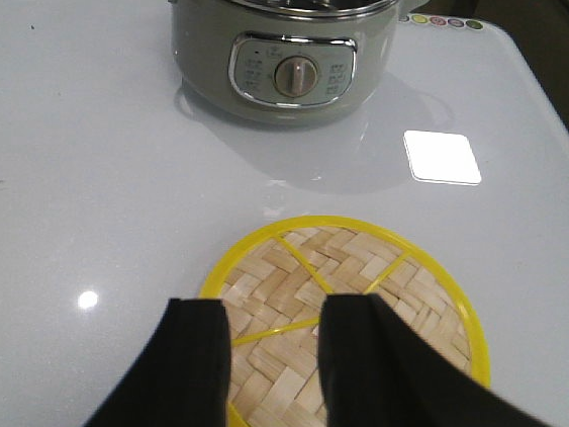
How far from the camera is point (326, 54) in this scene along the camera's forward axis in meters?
0.452

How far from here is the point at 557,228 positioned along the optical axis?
0.501 meters

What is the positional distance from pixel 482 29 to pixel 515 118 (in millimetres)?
210

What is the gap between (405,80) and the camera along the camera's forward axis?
0.636 metres

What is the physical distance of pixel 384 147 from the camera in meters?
0.546

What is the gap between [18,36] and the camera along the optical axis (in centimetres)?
58.7

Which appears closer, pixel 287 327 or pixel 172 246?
pixel 287 327

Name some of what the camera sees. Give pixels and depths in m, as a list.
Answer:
- woven lid [290,356]: 0.342 m

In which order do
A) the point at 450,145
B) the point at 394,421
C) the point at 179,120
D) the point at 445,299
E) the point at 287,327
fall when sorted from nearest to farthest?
the point at 394,421 < the point at 287,327 < the point at 445,299 < the point at 179,120 < the point at 450,145

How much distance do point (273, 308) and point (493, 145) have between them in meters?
0.353

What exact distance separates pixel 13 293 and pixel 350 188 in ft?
1.014

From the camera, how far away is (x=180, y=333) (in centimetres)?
9.6

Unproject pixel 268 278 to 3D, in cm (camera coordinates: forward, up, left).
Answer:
(38.5, -5.0, 1.3)

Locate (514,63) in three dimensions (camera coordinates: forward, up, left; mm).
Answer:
(697, 207, -317)

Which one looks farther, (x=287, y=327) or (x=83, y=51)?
(x=83, y=51)

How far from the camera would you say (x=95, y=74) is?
0.560 m

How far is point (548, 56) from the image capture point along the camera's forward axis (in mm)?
1220

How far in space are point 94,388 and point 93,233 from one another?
134mm
